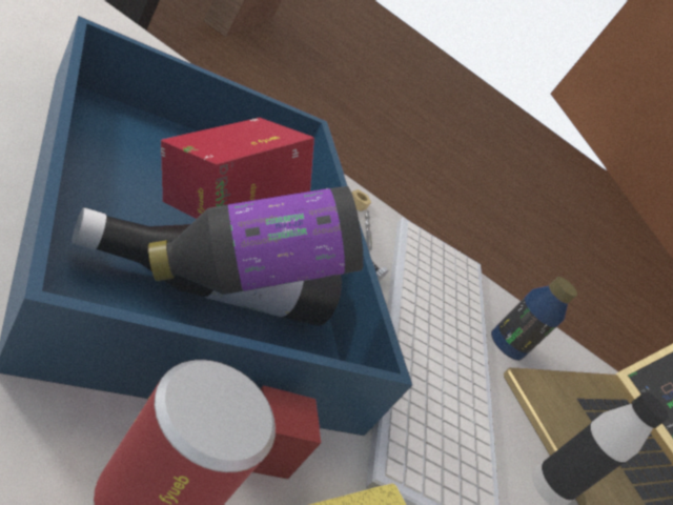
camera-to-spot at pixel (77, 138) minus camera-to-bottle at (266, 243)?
17 cm

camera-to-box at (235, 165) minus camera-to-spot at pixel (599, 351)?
-215 cm

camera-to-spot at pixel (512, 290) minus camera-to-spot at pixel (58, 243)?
214 cm

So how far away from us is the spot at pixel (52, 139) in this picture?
56 cm

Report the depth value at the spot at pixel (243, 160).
59 cm

